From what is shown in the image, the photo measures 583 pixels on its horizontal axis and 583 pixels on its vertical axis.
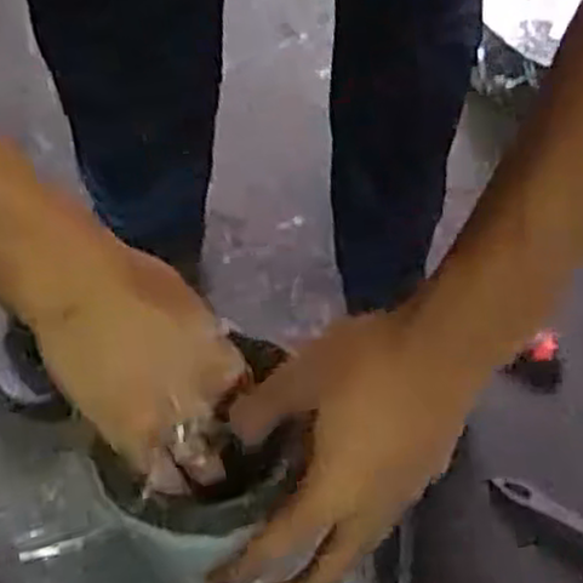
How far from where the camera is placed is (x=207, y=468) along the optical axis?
0.459m

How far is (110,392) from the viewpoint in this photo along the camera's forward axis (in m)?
0.430

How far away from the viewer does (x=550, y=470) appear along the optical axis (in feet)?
2.992

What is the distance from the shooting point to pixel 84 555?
93.0 cm

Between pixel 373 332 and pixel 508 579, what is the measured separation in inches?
23.67

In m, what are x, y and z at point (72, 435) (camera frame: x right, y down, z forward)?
(-0.239, 0.164, 1.008)

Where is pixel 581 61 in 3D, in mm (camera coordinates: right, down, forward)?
(107, -85, 311)

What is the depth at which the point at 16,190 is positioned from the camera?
0.405 meters

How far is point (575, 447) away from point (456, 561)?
18.8 centimetres

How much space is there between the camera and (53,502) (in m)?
0.964

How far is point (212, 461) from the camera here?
1.516ft

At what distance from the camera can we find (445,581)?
34.26 inches

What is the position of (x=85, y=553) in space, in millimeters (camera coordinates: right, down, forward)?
(-210, 276, 931)

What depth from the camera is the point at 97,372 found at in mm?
428

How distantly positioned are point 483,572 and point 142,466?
560mm
